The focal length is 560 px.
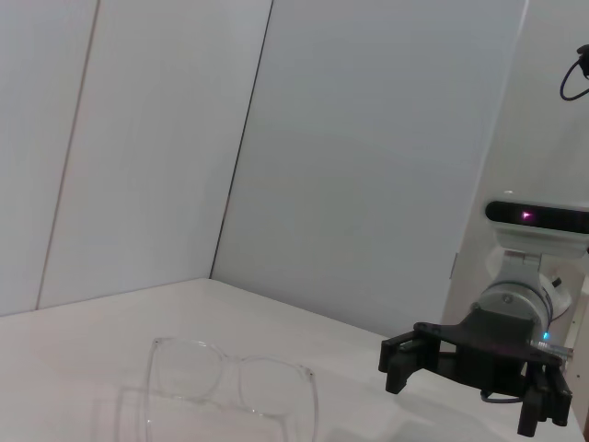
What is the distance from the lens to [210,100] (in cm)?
83.8

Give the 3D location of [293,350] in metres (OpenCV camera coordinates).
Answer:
(0.006, 0.161, 0.713)

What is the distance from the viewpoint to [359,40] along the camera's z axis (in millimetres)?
892

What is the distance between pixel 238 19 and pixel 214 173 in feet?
0.784

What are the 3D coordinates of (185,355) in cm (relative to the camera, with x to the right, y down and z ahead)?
(-11.0, 14.2, 60.4)

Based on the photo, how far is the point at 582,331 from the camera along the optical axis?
69.88 inches

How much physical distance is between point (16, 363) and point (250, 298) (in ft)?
1.514

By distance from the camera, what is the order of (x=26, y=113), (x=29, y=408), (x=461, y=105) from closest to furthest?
(x=29, y=408) < (x=26, y=113) < (x=461, y=105)

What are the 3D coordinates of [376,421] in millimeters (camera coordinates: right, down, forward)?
(87, 196, 558)

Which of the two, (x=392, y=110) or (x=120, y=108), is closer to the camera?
(x=120, y=108)

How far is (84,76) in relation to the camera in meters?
0.595

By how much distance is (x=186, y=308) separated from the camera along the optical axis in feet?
2.553

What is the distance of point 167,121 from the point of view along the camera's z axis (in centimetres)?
75.2

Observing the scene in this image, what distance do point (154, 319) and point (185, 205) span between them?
21.4 centimetres

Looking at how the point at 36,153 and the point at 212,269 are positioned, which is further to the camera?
the point at 212,269

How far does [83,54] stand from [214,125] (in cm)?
30.2

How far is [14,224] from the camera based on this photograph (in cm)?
56.6

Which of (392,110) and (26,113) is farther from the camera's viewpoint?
(392,110)

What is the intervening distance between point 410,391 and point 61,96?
50.9 centimetres

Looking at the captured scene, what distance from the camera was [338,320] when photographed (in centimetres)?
93.8

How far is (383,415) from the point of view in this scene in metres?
0.575

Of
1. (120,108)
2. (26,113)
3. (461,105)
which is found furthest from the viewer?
(461,105)

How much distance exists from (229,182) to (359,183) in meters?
0.226
